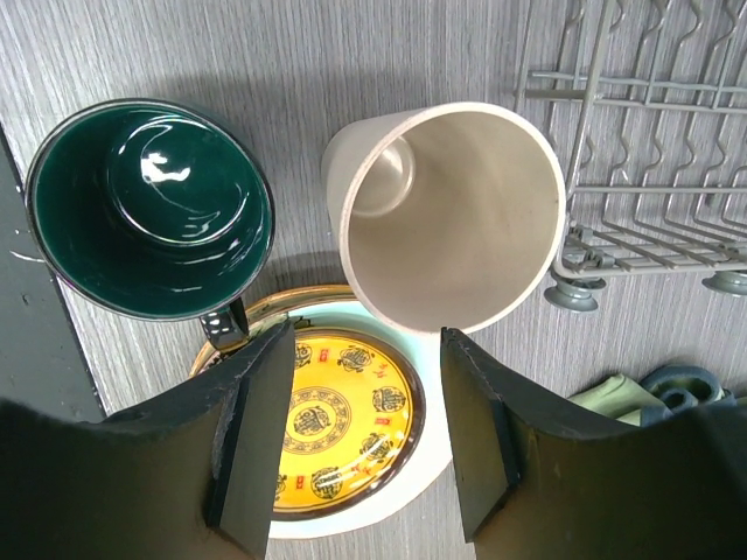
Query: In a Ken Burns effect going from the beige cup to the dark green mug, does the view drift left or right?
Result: left
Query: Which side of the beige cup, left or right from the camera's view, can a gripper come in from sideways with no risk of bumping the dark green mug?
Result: right
